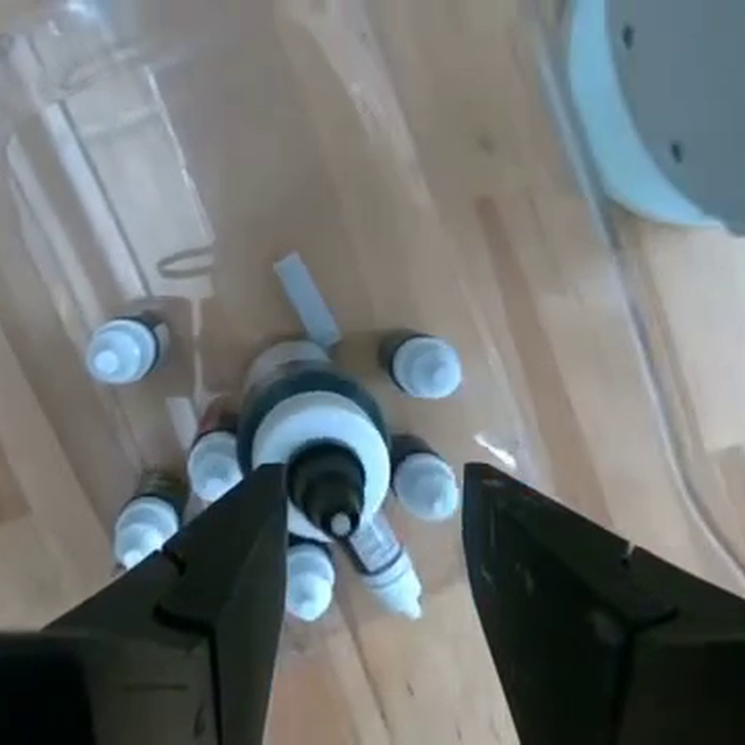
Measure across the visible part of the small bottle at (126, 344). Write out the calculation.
Physical size ≈ 1.8 cm
Endpoints: (120, 317), (136, 382)
Apparent size = √((136 − 120)² + (382 − 317)²) = 67 px
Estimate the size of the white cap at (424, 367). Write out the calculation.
Physical size ≈ 2.0 cm
Endpoints: (392, 367), (460, 367)
Apparent size = 460 − 392 = 68 px
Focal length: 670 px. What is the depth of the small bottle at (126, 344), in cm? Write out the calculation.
Distance from the camera = focal length × physical size ÷ apparent size = 670 × 1.8 ÷ 67 = 18.0 cm
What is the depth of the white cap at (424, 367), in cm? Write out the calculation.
Distance from the camera = focal length × physical size ÷ apparent size = 670 × 2.0 ÷ 68 = 19.7 cm
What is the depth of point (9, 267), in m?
0.215
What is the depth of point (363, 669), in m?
0.249
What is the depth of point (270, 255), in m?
0.221
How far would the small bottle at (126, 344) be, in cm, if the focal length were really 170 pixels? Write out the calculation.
Distance from the camera = focal length × physical size ÷ apparent size = 170 × 1.8 ÷ 67 = 4.6 cm
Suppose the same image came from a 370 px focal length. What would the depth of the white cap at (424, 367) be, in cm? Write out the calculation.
Distance from the camera = focal length × physical size ÷ apparent size = 370 × 2.0 ÷ 68 = 10.9 cm
